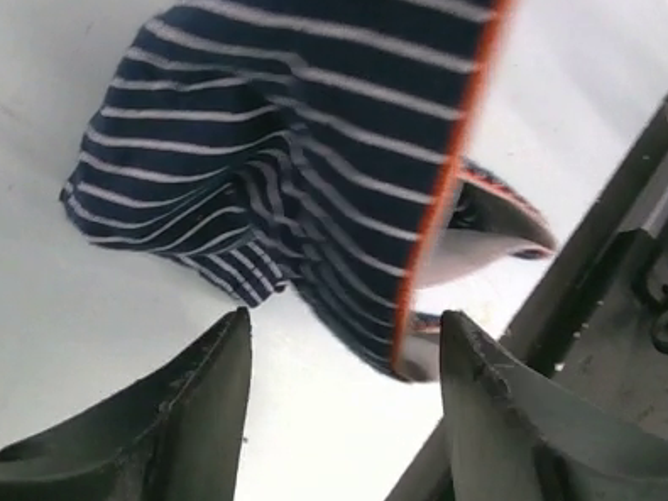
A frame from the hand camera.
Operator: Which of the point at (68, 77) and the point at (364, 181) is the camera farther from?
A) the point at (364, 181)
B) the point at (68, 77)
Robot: B) the point at (68, 77)
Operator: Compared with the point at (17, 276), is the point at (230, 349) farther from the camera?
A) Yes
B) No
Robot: B) No
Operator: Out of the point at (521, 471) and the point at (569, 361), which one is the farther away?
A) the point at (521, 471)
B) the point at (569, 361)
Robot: B) the point at (569, 361)
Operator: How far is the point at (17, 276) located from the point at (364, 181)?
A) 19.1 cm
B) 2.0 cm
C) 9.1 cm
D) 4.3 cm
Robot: A) 19.1 cm
